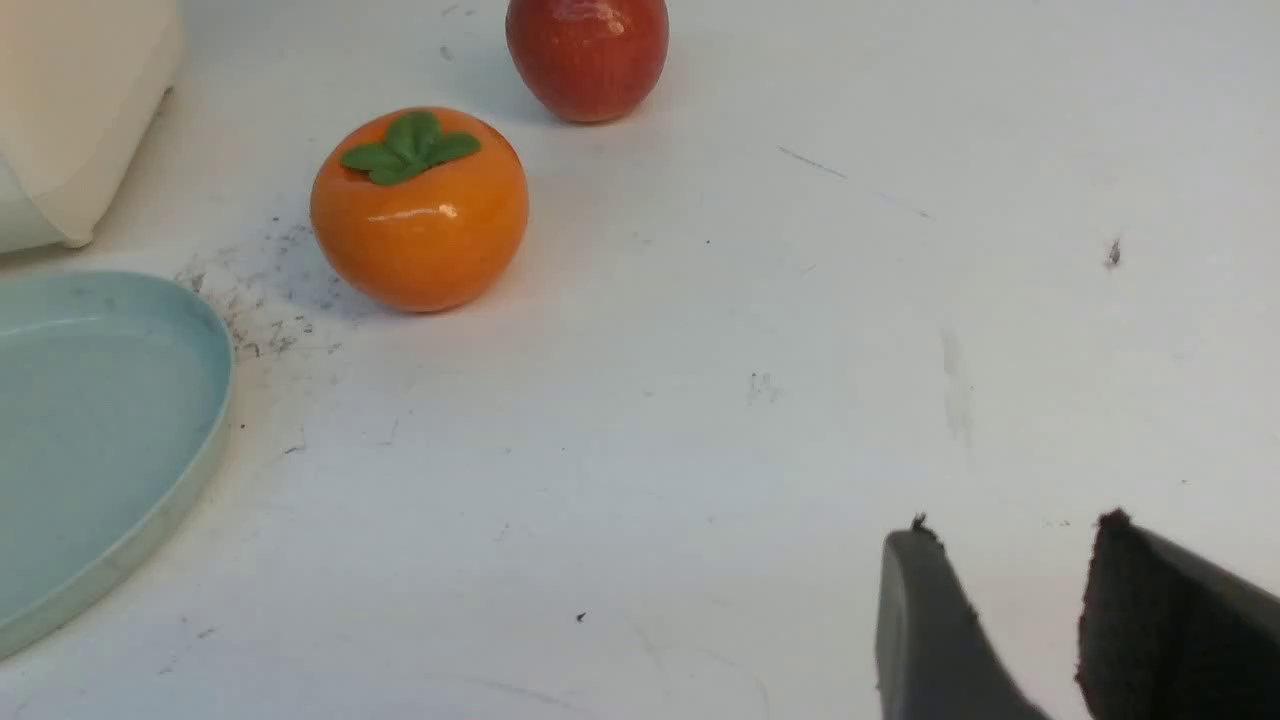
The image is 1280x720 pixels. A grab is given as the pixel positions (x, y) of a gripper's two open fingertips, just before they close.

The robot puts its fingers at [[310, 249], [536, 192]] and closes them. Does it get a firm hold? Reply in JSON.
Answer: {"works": true}

